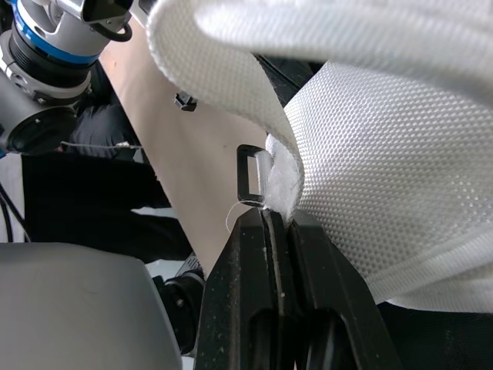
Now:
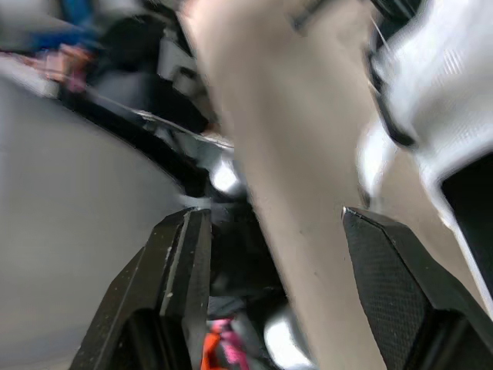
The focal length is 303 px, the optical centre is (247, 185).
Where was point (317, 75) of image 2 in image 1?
[231, 128]
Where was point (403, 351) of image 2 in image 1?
on the gripper
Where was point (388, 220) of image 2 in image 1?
on the gripper
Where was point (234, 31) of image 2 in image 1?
[151, 85]
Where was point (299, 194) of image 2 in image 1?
hidden
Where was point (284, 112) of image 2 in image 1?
[213, 172]
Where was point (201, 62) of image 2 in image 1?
[134, 119]
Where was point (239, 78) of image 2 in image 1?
[167, 136]
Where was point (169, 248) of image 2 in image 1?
on the gripper
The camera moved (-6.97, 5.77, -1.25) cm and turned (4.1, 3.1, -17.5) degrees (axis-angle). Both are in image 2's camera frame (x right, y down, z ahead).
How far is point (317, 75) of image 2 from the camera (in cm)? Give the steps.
Match in image 1: (231, 128)
Lens distortion: small
With the camera's turn undone = (231, 128) rotated by (-4.1, -3.1, 17.5) degrees = (230, 145)
Shift in x = 230 - 317 = -87 px
Pixels from centre = 230 - 247 = -17 px
Depth = (focal length × move right - pixels from centre × move ahead) / shift = (303 × (-6.97) - (-17) × (-1.25)) / (-87) = (-2111.91 - 21.25) / (-87) = -2133.16 / (-87) = 24.5 cm
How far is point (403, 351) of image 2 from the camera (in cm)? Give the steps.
Match in image 1: it moves with the camera, so can't triangulate
Depth ≈ 6.4 cm
